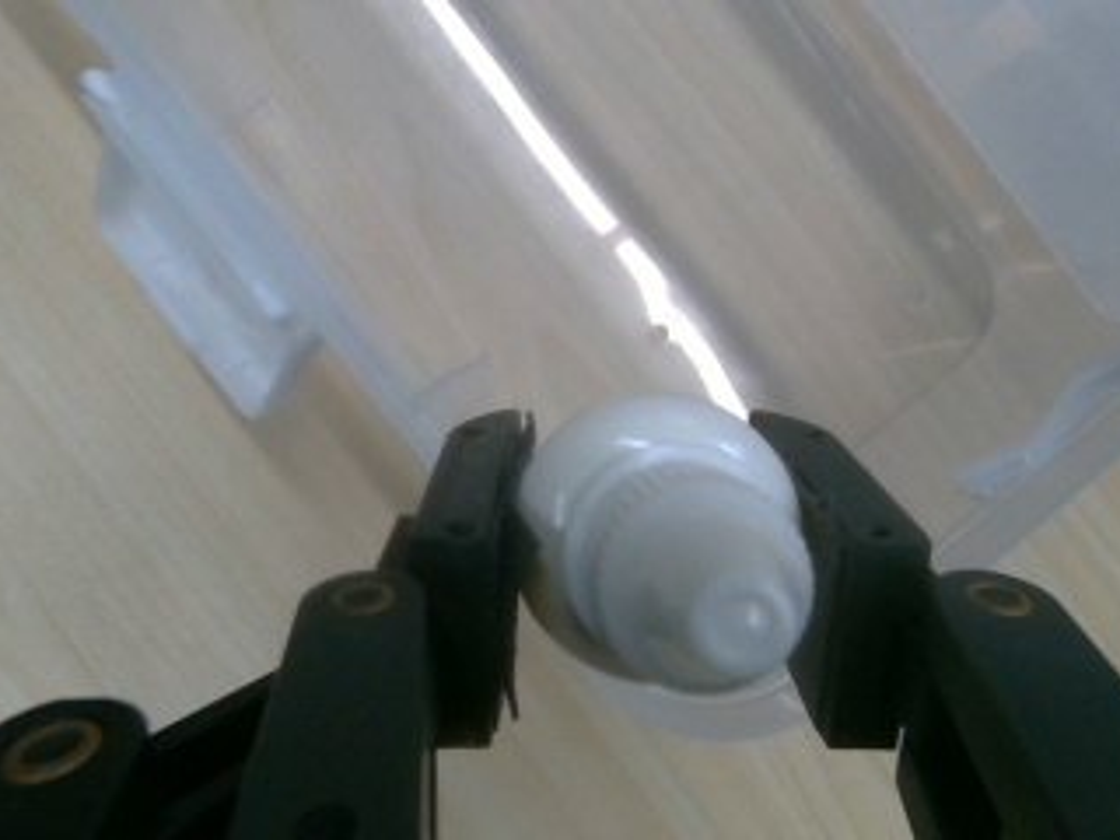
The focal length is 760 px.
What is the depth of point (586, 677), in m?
0.253
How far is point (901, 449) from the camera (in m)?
0.260
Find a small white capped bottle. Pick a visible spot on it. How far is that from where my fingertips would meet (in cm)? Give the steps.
Where the fingertips would meet: pixel (622, 464), depth ≈ 11.2 cm
Small white capped bottle: pixel (663, 533), depth ≈ 7.4 cm
Forward = object depth − fingertip depth = 7.4 − 11.2 = -3.8 cm
Right of the fingertips ≈ 0.1 cm
Down from the fingertips ≈ 0.5 cm
Straight-line distance = √(forward² + right² + down²) = √((-3.8)² + 0.1² + 0.5²) = 3.8 cm
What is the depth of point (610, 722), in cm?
25.3
